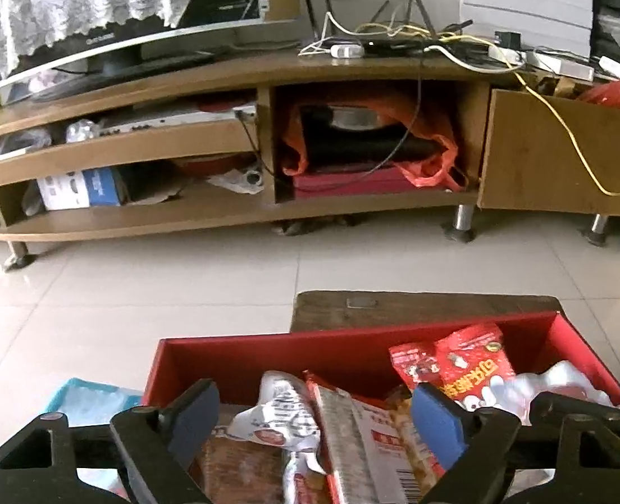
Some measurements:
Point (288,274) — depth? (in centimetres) 80.9 cm, roughly.
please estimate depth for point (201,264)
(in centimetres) That's 85.2 cm.
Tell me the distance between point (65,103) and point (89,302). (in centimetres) About 41.6 cm, straight-line.
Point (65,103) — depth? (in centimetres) The camera is 71.7 cm from point (65,103).
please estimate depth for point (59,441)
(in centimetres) I'd say 7.2 cm.
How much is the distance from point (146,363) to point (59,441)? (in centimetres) Estimated: 62.3 cm.
